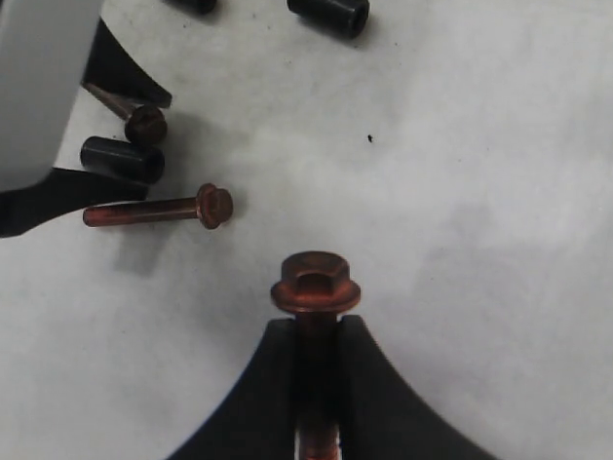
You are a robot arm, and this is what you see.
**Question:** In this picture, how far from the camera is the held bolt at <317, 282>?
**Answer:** ~102 millimeters

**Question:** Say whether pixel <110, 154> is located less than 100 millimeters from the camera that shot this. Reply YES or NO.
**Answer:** NO

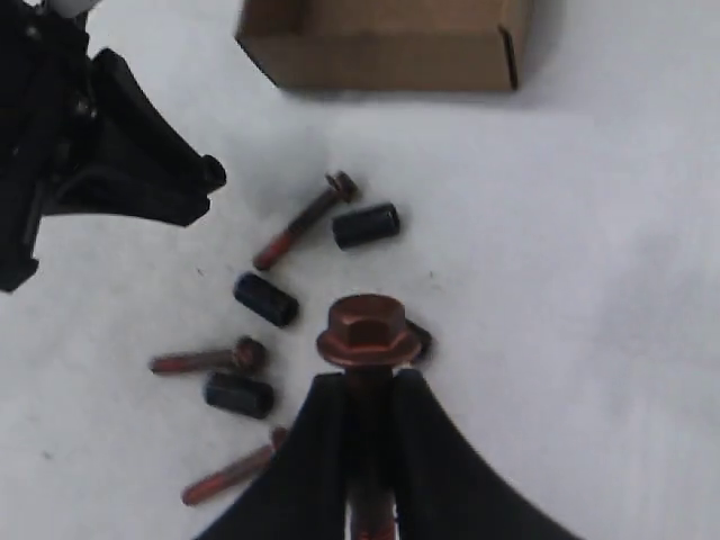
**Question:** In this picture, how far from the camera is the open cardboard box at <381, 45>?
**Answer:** ~287 millimeters

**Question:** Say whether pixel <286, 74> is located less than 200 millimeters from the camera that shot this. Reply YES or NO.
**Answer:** NO

